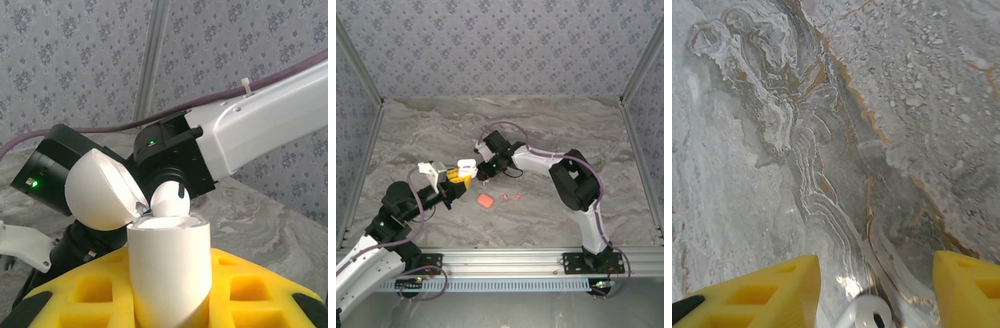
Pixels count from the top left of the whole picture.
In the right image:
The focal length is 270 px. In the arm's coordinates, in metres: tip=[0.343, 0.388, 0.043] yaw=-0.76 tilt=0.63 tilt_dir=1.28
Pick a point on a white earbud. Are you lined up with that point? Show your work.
White earbud: at (868, 316)
Where the gripper would land, going straight down: (892, 252)
Error right in the image ≈ -0.007 m
Error up in the image ≈ -0.022 m
Image right, in the arm's axes = (cos(yaw), sin(yaw)) = (cos(-0.76), sin(-0.76)) = (0.725, -0.689)
Image up, in the arm's axes = (-sin(yaw), cos(yaw)) = (0.689, 0.725)
Move = error right · image right + error up · image up = -0.007 · (0.725, -0.689) + (-0.022) · (0.689, 0.725) = (-0.020, -0.011) m
Target = tip + move = (0.343, 0.388) + (-0.020, -0.011) = (0.323, 0.377) m
Distance to move = √((-0.020)² + (-0.011)²) = 0.023 m
Lined up (within 0.02 m)? 0.023 ≥ 0.02, so no
